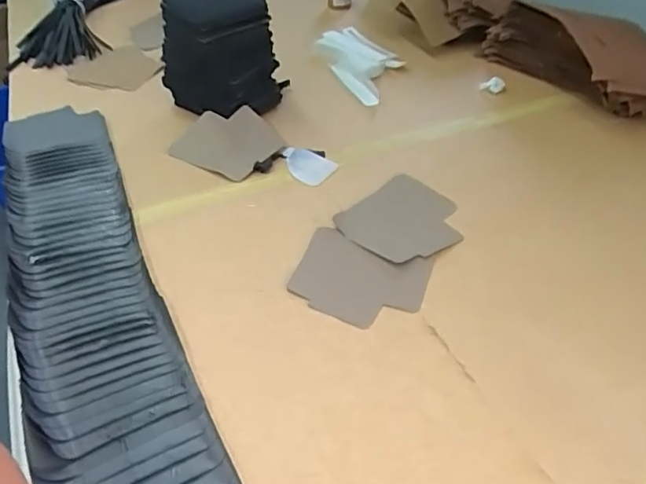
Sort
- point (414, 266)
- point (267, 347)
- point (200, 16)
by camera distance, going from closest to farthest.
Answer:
point (267, 347) < point (414, 266) < point (200, 16)

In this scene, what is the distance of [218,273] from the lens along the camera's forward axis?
2.436 ft

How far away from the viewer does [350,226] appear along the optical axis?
772 millimetres

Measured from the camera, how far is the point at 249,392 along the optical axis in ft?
1.90

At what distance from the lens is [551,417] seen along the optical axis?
548 mm

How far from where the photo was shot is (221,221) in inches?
31.78

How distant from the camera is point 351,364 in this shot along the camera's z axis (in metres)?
0.60

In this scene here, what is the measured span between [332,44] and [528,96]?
0.42 metres

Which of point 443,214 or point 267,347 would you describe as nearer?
point 267,347

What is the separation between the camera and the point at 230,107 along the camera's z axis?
966 millimetres

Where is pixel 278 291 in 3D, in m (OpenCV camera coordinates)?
(-0.058, 0.064, 0.694)

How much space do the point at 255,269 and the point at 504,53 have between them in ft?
2.33

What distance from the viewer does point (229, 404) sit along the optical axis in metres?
0.57

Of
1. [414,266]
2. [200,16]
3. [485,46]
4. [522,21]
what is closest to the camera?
[414,266]

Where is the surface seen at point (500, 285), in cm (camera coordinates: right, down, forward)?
(22.9, 5.6, 68.5)

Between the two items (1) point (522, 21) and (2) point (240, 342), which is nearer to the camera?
(2) point (240, 342)

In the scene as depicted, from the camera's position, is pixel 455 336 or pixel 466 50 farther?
pixel 466 50

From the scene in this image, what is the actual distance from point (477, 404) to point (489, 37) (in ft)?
2.68

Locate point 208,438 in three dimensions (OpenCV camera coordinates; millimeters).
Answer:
(-116, 198, 537)

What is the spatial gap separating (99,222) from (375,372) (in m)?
0.46

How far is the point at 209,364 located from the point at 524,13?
2.763ft

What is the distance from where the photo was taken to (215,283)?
28.60 inches

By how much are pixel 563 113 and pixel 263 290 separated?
0.64m
